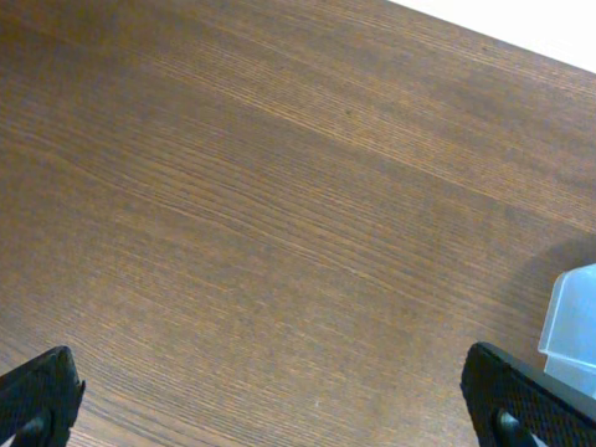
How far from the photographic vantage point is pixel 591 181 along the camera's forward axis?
0.346 m

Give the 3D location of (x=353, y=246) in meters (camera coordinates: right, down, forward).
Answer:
(0.042, 0.018, 0.318)

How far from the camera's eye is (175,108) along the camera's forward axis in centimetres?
32.9

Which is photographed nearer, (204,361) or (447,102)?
(204,361)

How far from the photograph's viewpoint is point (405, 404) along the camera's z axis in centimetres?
29.7

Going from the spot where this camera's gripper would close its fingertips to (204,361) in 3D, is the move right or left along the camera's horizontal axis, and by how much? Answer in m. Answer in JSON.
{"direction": "left", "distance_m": 0.063}

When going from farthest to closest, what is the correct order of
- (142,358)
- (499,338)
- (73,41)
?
1. (73,41)
2. (499,338)
3. (142,358)

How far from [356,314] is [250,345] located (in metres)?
0.083

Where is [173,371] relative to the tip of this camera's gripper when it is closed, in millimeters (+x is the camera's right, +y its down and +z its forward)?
(-85, 74, 193)

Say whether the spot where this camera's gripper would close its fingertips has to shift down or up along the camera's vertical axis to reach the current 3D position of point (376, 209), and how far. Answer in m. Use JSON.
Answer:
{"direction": "up", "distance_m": 0.045}

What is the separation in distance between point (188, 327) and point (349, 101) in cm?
22.4

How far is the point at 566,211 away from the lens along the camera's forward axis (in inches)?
13.33

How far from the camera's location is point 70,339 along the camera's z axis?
0.940ft

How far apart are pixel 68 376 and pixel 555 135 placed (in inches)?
15.47

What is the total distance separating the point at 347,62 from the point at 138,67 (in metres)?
0.178

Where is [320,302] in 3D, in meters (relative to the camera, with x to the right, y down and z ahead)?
(0.017, 0.060, 0.307)

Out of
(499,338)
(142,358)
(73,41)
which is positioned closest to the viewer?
(142,358)

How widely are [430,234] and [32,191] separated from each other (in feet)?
1.038

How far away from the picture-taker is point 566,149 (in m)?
0.350

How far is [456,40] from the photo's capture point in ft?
1.193

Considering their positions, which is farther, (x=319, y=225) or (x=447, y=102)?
(x=447, y=102)

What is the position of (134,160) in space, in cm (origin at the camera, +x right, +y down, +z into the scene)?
(-13.2, -5.1, 31.8)

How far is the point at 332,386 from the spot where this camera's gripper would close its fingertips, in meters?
0.220

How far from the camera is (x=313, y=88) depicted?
13.50 inches

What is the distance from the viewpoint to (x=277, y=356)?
296 mm

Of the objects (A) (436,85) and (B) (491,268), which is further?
(A) (436,85)

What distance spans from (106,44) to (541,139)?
1.249ft
